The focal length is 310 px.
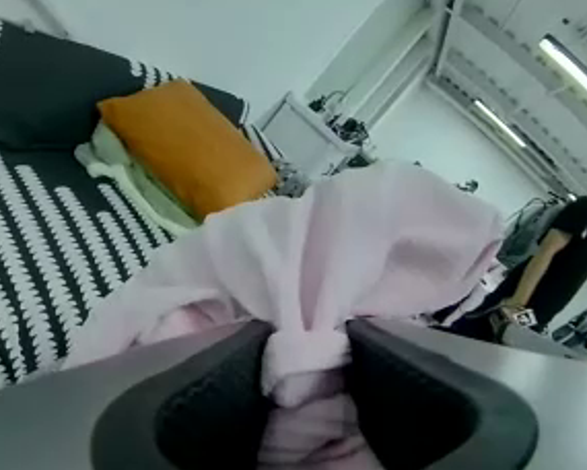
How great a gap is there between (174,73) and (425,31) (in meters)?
3.73

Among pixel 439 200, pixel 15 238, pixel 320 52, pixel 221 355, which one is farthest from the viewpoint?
pixel 320 52

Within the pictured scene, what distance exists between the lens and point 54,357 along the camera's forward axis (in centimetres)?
48.3

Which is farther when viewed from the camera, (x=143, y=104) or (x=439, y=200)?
(x=143, y=104)

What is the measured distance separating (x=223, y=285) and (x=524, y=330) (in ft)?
0.85

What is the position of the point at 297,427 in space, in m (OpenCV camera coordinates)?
(0.001, 0.067, 0.103)

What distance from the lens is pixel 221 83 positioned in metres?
1.34

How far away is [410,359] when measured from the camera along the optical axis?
0.07m

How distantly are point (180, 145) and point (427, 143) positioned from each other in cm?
456.7

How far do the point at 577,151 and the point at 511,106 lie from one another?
1271 mm

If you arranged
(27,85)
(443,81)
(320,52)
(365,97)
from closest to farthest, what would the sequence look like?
(27,85) < (320,52) < (365,97) < (443,81)

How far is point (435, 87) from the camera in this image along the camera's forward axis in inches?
168.82

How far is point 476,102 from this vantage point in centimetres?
411.5

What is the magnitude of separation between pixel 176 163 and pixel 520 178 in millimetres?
5236

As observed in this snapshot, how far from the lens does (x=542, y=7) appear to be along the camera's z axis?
73.98 inches

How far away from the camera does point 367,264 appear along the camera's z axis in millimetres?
110

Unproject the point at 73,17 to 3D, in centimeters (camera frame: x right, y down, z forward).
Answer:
(-60.6, -55.2, 60.5)

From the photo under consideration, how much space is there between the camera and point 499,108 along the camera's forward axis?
4007 millimetres

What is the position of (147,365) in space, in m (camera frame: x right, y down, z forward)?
(-0.035, 0.033, 0.073)

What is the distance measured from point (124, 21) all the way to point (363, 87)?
316.8 cm

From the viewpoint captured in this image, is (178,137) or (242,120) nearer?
(178,137)

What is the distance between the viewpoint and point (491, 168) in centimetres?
431.5

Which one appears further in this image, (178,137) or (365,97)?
(365,97)
